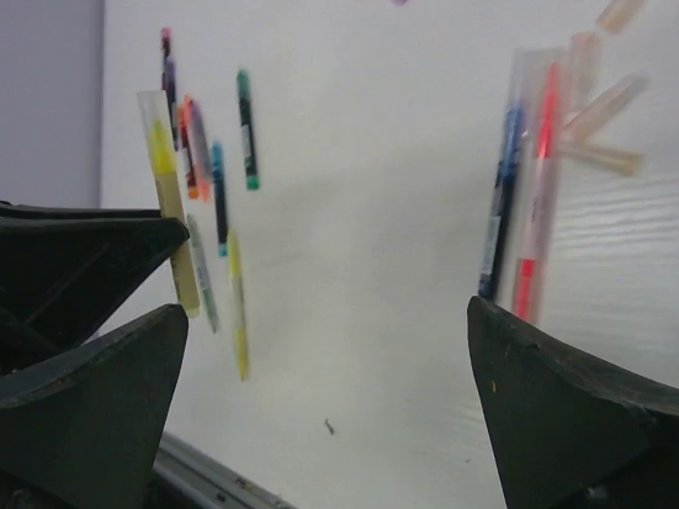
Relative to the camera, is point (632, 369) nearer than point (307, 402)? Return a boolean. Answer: true
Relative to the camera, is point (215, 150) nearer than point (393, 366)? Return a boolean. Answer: false
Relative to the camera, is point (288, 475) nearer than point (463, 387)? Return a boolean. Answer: false
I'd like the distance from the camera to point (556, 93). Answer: 9.1 inches
